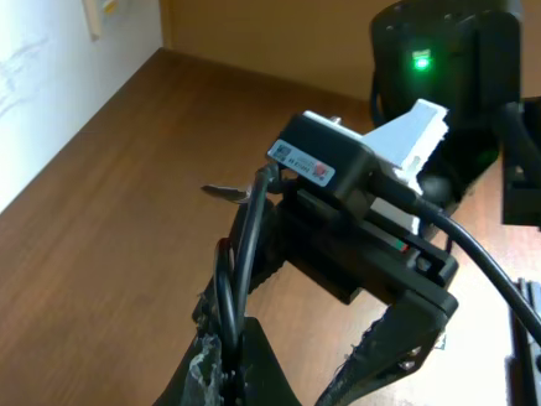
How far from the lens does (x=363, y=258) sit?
197mm

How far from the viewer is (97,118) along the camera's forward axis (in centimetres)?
72.9

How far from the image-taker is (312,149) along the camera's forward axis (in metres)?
0.162

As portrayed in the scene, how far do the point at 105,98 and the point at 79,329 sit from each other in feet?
1.508

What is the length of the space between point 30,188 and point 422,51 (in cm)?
61.3

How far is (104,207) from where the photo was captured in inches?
23.75

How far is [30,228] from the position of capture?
1.844ft

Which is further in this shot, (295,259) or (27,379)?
(27,379)

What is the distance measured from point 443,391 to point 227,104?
59.6 centimetres

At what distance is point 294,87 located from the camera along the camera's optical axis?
86.4 cm

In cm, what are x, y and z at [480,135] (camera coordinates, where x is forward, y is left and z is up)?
(24.1, -12.1, 3.9)

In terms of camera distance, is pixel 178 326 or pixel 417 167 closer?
pixel 417 167

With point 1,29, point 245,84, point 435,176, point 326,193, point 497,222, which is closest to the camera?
point 326,193

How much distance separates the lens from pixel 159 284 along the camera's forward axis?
0.535 meters

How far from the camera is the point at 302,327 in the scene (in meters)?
0.525

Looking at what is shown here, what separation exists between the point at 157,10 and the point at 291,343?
0.730 meters

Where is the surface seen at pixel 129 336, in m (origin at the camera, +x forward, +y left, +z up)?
(0.486, 0.175, -0.165)

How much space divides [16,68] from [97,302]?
0.339 meters

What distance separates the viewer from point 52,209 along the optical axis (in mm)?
587

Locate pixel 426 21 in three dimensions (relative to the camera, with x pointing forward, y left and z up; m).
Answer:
(0.198, -0.075, 0.088)

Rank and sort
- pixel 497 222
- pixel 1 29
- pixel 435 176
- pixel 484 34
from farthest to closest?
pixel 497 222 > pixel 1 29 > pixel 435 176 > pixel 484 34

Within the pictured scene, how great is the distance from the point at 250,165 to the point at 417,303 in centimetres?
53.9
